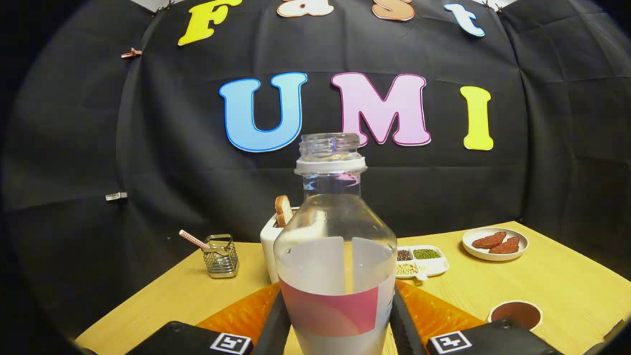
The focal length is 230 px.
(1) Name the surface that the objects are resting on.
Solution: A light wooden table
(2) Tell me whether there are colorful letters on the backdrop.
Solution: Yes, there are colorful letters on the backdrop.
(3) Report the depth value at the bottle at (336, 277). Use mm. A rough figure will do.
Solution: 91 mm.
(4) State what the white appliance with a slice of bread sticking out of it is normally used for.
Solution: It is normally used for toasting bread.
